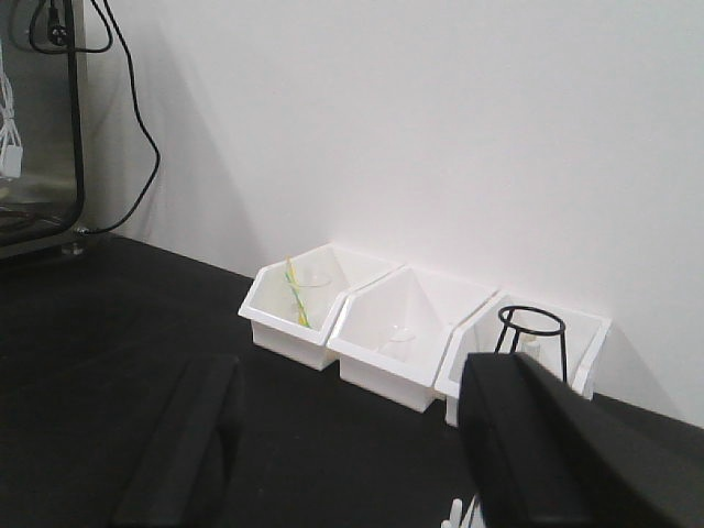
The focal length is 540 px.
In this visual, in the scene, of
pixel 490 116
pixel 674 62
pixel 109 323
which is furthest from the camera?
pixel 109 323

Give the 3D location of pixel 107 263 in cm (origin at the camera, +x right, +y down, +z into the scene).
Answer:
(-50.8, 3.4, 113.4)

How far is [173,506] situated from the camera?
2.94 inches

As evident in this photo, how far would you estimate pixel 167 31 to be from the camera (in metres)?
1.09

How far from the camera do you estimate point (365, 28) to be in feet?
2.84

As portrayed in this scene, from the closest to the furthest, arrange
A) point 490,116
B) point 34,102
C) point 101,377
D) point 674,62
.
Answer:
1. point 674,62
2. point 101,377
3. point 490,116
4. point 34,102

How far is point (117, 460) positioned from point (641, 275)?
0.77 meters

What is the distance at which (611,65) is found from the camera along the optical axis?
2.304ft

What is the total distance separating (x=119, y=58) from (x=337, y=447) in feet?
3.16

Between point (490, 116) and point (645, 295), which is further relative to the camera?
point (490, 116)

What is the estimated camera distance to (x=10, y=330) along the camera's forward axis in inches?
33.05

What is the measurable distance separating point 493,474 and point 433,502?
1.705ft

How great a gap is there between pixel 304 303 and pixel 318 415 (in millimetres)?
221

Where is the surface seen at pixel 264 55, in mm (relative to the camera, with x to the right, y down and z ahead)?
(-158, -345, 980)

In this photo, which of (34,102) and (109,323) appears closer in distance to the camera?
(109,323)

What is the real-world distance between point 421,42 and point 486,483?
81.4cm

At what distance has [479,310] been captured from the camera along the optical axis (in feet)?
2.54

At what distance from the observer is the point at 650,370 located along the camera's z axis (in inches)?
29.60

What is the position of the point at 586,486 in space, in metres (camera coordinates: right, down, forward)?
(0.033, 0.034, 0.077)

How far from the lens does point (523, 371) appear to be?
0.11 meters

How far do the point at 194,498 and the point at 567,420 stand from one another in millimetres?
58

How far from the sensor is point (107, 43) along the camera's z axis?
1.16m

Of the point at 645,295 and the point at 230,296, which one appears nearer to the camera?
the point at 645,295
